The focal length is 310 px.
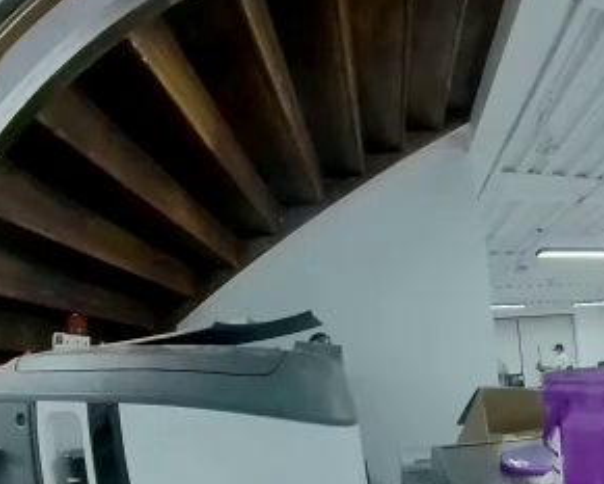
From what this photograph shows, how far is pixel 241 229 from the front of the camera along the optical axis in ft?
5.60

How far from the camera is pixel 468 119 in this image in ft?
5.85

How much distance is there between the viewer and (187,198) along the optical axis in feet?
4.38

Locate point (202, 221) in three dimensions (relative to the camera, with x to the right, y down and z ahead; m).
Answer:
(-0.431, -0.098, 1.436)

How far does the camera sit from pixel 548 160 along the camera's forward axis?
2.08 m

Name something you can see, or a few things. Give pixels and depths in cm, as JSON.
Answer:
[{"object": "washing machine", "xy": [148, 445], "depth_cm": 26.7}, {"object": "wooden slatted structure", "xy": [241, 82], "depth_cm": 106.0}]

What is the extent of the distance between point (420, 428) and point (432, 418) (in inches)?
3.42

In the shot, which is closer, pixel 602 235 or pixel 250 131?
pixel 250 131

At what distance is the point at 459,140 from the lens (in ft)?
5.93

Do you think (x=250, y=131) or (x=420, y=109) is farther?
(x=420, y=109)

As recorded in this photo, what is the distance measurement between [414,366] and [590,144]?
7.104 feet

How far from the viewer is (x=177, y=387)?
1.013ft

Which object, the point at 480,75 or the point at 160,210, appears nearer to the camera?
the point at 160,210

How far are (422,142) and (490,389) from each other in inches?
56.12

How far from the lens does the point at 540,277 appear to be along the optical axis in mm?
3493

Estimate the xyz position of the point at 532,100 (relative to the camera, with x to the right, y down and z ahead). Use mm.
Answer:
(1127, -833, 1385)

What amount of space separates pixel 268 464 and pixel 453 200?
1.75 metres

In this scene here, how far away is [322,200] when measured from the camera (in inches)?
69.11
